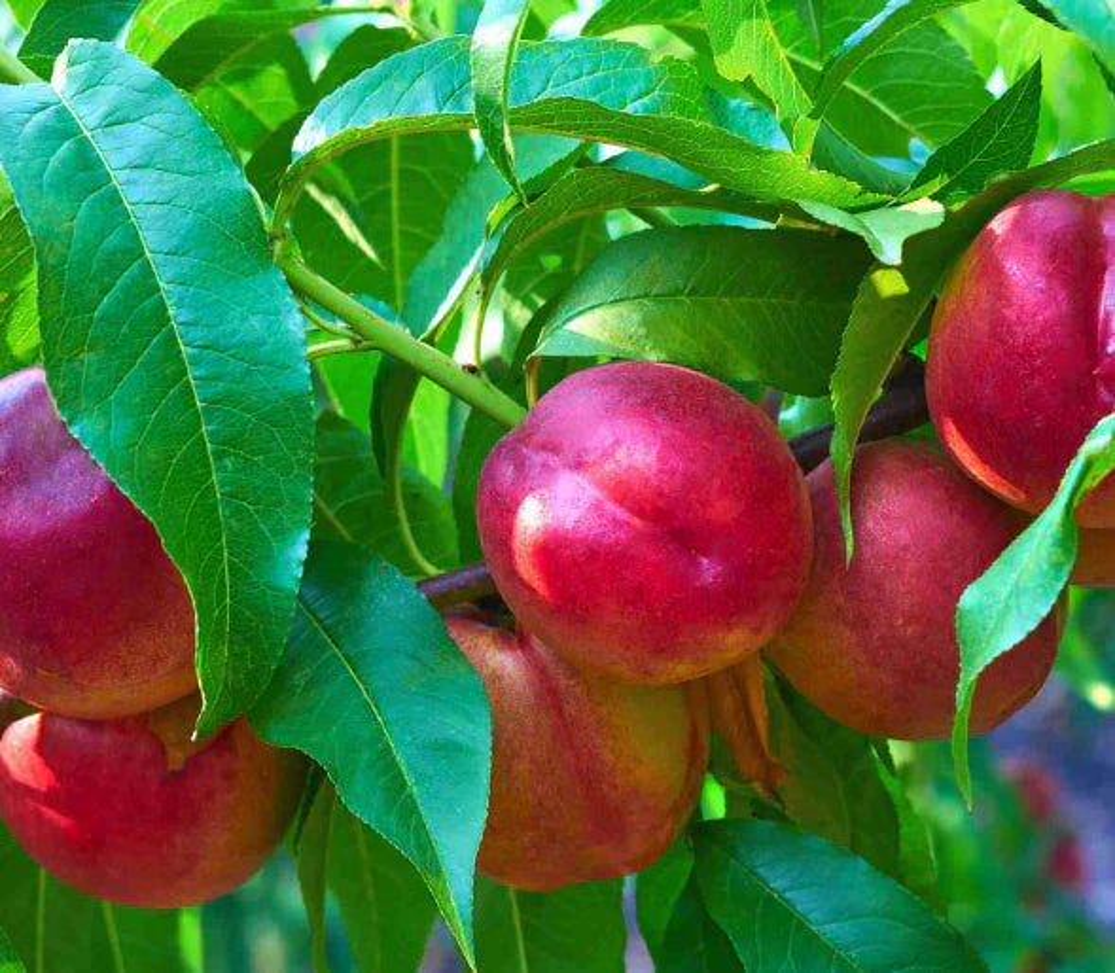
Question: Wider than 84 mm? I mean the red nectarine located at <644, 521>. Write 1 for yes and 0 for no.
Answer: 0

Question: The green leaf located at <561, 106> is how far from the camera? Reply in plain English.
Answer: That's 440 mm.

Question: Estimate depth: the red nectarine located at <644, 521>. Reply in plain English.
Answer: The depth is 439 mm.

